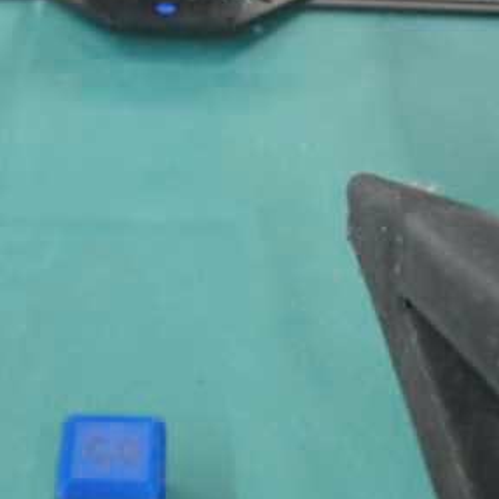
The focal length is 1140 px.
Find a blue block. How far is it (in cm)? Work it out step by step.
Pixel: (114, 456)
Edge pixels: (58, 474), (164, 474)
Apparent size = 164 − 58 = 106 px
True size ≈ 3.8 cm
Distance from the camera = focal length × true size ÷ apparent size = 1140 × 3.8 ÷ 106 = 40.9 cm
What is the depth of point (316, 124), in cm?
66.2
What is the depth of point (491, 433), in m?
0.124
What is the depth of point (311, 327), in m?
0.533
